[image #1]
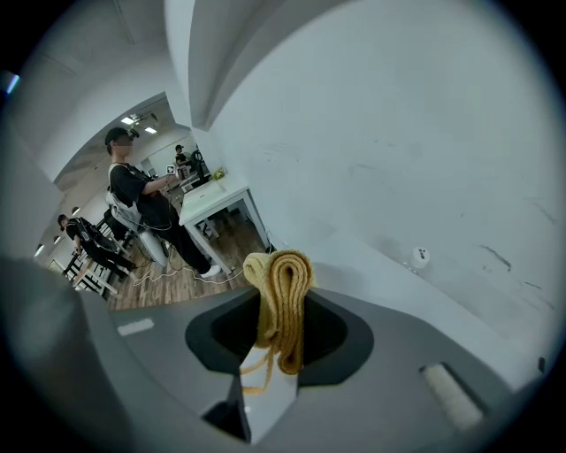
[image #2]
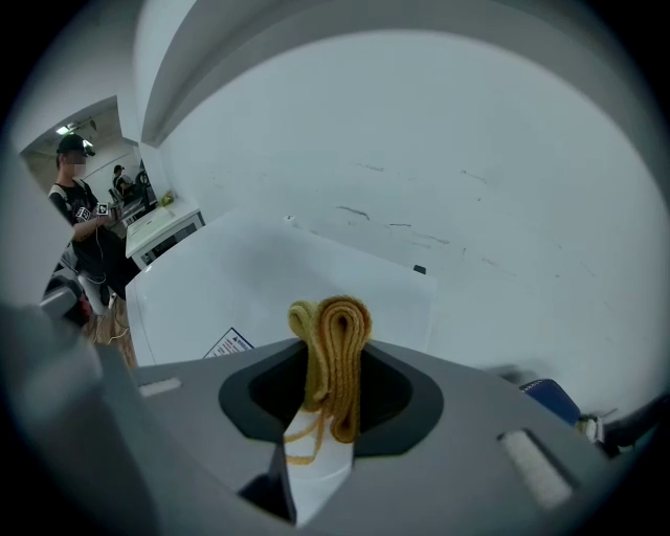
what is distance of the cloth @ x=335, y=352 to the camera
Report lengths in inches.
3.2 inches
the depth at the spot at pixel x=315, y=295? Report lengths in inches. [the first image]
3.2 inches
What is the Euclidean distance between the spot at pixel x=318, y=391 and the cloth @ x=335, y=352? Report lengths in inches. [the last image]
1.1 inches
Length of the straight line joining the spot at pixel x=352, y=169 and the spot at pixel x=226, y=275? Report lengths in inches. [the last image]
11.1 inches
